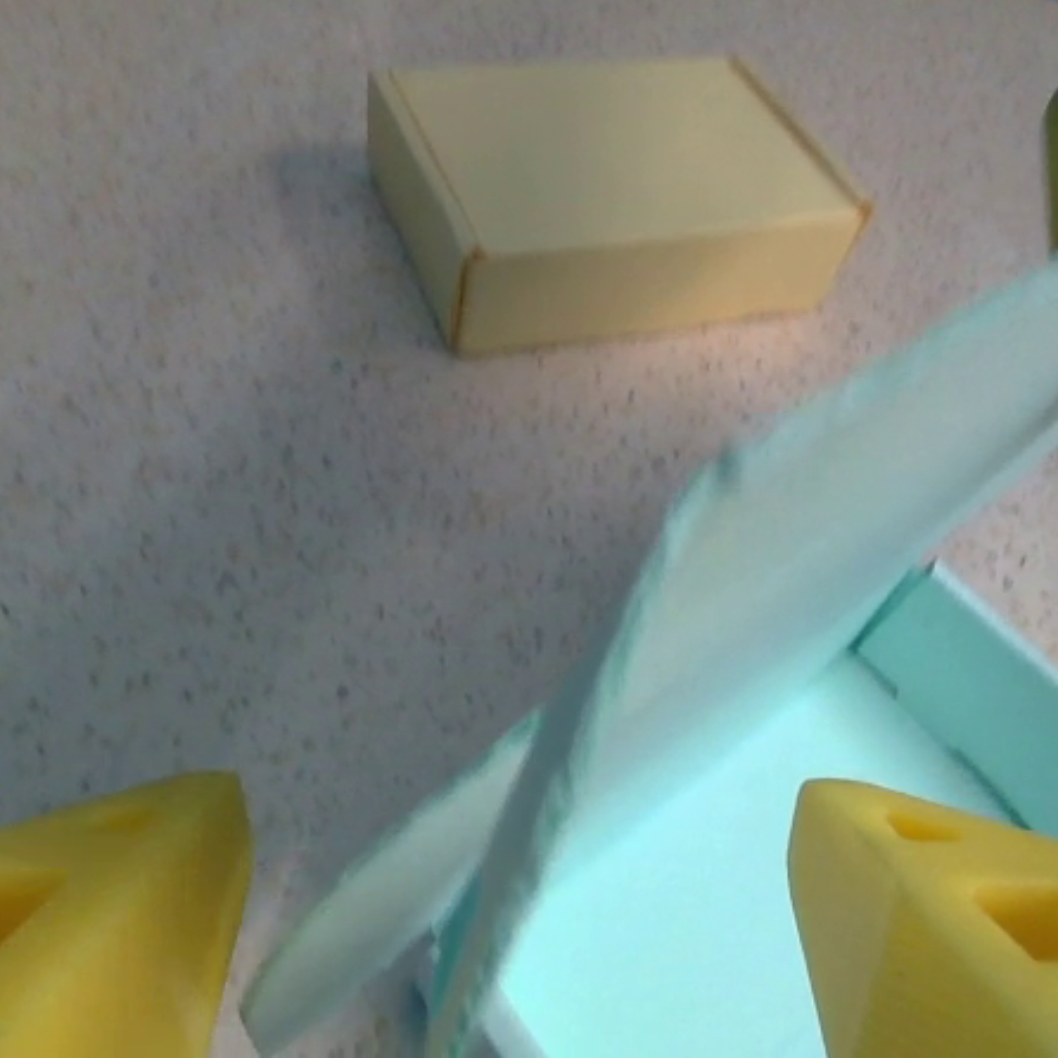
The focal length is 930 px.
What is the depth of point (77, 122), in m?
0.346
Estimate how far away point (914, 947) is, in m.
0.067
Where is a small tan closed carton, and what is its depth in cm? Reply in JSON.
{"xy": [608, 195], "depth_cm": 30.1}
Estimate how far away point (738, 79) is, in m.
0.360
